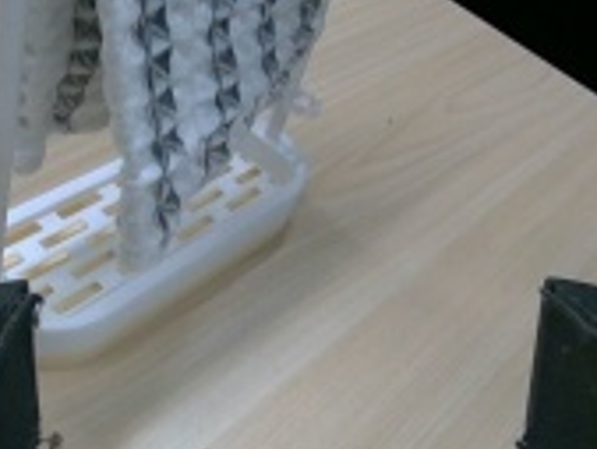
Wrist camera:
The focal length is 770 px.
distance camera to point 450,316 (inches) ... 13.6
the towel @ 203,8 to point 528,256 straight line (inches) ... 10.0
more remote of point 446,369 and the towel @ 203,8 ... point 446,369
depth to point 528,256 (inches) ... 15.6
point 443,220 vs point 270,61 farther ... point 443,220
